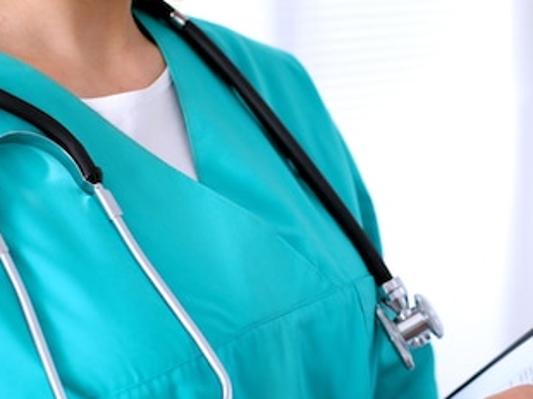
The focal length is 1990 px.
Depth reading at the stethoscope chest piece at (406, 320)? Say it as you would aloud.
One hundred eleven centimetres.
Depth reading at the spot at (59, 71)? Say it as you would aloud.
One hundred three centimetres.
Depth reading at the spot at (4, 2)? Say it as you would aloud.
One hundred one centimetres.
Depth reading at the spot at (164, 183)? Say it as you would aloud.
One hundred three centimetres.
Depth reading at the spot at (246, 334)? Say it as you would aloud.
One hundred one centimetres.
